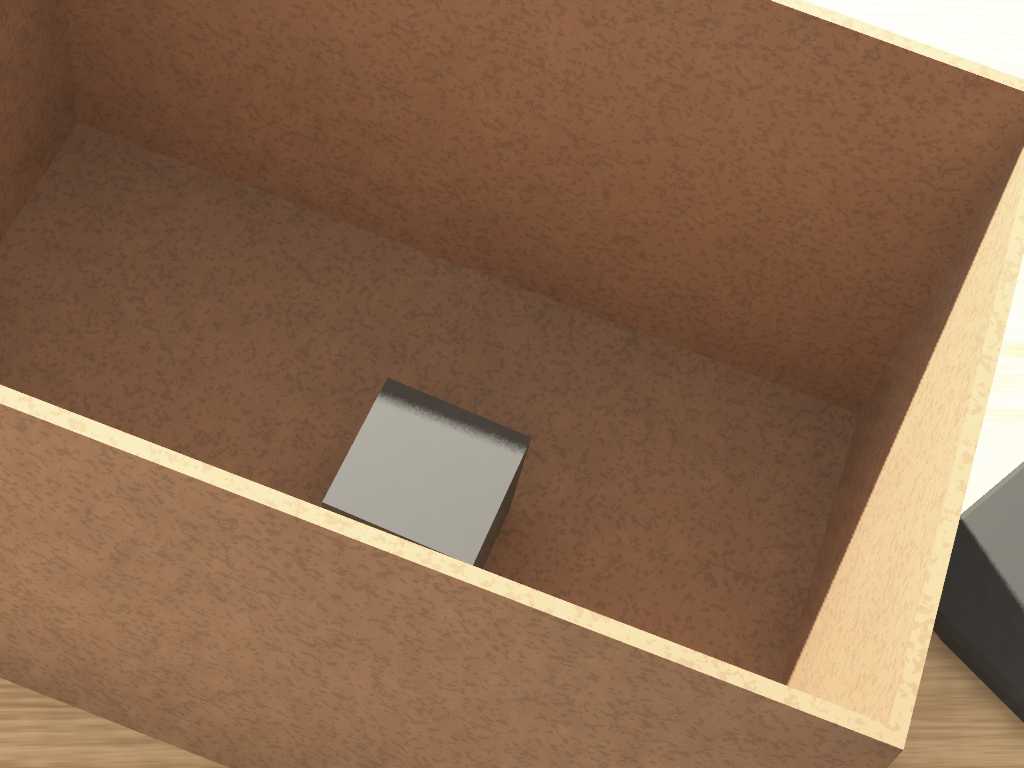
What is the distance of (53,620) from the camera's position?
0.500 meters

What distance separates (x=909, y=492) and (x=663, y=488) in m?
0.144

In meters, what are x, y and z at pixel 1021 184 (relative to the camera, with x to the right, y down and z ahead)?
(0.133, -0.052, 0.487)

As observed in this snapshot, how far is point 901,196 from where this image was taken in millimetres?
549

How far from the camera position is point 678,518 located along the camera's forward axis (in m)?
0.609

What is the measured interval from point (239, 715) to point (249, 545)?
0.342 feet

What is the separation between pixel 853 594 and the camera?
50.9cm

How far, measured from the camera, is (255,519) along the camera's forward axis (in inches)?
16.18

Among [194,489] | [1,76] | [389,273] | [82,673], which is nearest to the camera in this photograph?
[194,489]

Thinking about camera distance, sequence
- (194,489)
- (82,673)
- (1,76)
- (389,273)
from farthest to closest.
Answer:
(389,273) > (1,76) > (82,673) > (194,489)

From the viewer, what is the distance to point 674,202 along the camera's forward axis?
23.02 inches

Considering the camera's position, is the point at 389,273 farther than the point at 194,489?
Yes

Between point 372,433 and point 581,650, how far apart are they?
0.163 m

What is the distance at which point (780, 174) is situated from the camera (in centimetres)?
55.8

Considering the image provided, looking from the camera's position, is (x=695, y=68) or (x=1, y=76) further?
(x=1, y=76)

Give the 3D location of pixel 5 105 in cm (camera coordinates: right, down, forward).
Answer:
(-15.9, -8.8, 58.7)

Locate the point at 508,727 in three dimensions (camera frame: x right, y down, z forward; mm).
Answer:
(-1, 84, 456)

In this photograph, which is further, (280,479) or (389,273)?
(389,273)

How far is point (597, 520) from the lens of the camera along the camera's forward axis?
60.5cm

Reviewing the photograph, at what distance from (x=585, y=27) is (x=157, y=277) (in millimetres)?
181

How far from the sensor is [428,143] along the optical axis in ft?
1.975

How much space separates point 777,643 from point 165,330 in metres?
0.224

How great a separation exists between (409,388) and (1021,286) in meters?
0.251
